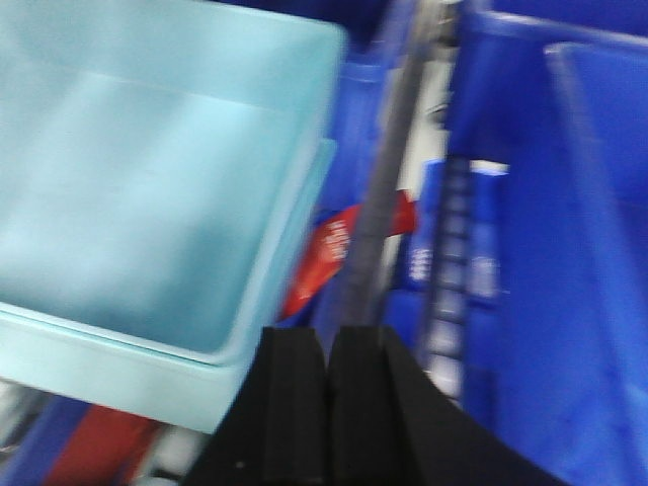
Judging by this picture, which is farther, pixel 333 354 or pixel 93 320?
pixel 93 320

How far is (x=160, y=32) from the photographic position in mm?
396

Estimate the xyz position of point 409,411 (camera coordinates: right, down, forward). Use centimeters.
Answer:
(1.4, 3.0, 8.3)

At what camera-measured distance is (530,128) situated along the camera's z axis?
56.2 cm

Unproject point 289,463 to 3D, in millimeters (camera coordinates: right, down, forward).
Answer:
(-5, 35, 74)

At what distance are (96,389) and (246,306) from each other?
12.6 centimetres

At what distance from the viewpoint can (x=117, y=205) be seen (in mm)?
382

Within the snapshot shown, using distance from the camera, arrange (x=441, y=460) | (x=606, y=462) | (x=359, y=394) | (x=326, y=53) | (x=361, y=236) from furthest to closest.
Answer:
(x=361, y=236), (x=326, y=53), (x=606, y=462), (x=359, y=394), (x=441, y=460)

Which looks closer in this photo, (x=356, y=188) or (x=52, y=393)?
(x=52, y=393)

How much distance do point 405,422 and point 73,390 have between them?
0.985 feet

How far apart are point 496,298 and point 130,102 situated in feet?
1.234

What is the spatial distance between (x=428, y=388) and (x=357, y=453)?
0.061 ft

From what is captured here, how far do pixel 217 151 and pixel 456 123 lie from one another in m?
0.307

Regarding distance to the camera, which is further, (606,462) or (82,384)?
(82,384)

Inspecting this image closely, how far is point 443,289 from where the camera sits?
0.473 m

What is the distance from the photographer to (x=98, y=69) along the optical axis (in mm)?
443

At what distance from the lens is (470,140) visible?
24.13 inches

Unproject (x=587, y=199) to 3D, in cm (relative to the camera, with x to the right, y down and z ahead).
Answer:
(17.9, -1.9, 34.2)

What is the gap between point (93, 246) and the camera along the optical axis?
14.28 inches

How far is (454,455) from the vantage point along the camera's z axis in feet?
0.234

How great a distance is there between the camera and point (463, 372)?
419 millimetres

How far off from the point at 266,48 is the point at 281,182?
0.338ft

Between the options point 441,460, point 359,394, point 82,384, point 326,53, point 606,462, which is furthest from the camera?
point 326,53
